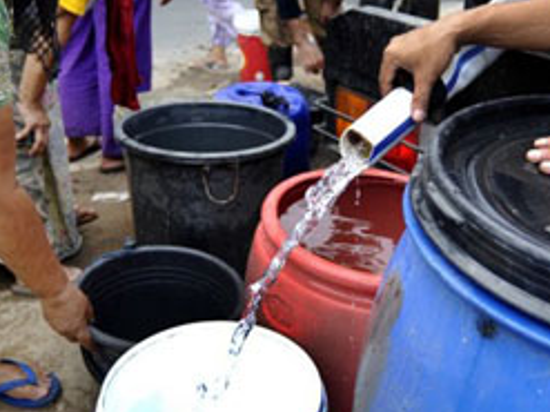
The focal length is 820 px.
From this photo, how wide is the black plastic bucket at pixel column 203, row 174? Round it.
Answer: 39 cm
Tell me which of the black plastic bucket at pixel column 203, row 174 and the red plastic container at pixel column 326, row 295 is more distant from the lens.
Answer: The black plastic bucket
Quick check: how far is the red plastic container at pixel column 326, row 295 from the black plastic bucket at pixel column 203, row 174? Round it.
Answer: 52 cm
